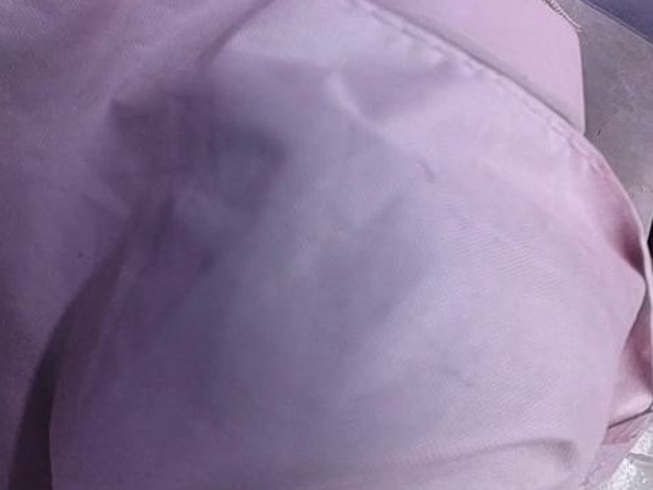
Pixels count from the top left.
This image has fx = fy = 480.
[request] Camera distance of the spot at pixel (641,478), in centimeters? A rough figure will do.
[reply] 25 cm
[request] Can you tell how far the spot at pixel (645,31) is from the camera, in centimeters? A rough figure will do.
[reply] 50 cm
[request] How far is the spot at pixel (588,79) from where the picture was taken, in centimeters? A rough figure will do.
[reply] 41 cm
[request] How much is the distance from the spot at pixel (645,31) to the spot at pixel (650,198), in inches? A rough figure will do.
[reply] 13 in
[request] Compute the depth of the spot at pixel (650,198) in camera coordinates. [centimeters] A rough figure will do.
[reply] 35 cm
